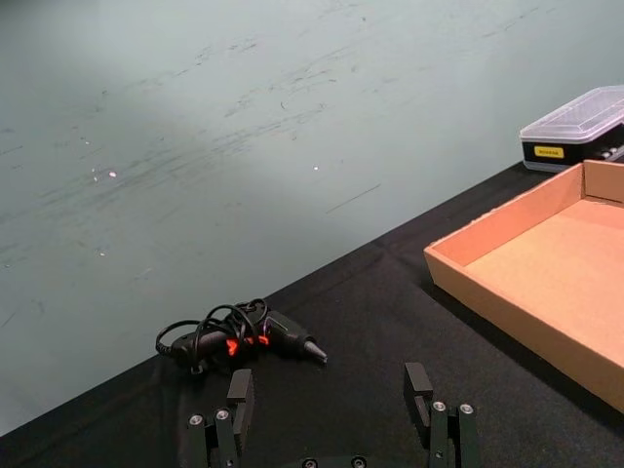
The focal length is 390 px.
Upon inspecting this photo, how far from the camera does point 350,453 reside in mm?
249

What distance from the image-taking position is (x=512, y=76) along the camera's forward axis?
791 mm

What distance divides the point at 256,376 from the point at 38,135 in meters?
0.52

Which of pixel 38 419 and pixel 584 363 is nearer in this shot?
pixel 584 363

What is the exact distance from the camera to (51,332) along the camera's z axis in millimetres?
672

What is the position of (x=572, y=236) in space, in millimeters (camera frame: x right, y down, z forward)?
(238, 8, 350)

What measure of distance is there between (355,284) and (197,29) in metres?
0.47

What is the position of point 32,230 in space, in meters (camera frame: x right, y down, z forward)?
(-0.454, 0.004, 0.615)

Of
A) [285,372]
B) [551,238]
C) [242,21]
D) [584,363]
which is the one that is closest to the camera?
[584,363]

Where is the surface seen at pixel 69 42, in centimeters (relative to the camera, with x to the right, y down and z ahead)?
(-35.6, -27.1, 55.5)

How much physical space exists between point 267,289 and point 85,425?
0.43 metres

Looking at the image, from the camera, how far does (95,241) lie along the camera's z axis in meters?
0.65

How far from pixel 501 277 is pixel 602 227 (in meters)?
0.11

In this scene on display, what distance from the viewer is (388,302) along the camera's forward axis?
370 mm

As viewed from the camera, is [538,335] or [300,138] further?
[300,138]

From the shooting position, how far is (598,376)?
0.702ft

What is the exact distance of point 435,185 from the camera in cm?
81.7

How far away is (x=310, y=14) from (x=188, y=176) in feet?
1.13

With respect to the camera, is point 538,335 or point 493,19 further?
point 493,19

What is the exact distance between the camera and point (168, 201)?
66.4 centimetres

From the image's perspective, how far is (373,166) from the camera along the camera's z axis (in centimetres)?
76.0

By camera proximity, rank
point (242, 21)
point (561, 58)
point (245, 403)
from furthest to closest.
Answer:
point (561, 58) → point (242, 21) → point (245, 403)

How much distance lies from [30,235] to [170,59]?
14.25 inches
